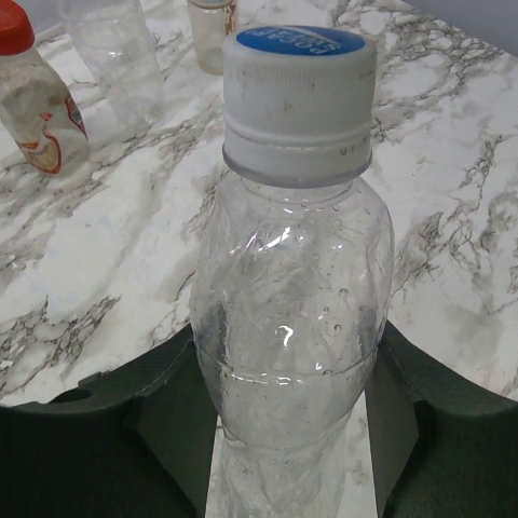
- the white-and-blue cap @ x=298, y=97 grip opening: 1.1 inches
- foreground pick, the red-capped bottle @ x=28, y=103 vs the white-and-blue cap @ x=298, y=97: the white-and-blue cap
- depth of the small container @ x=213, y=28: 17.4 inches
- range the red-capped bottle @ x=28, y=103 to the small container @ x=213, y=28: 7.9 inches
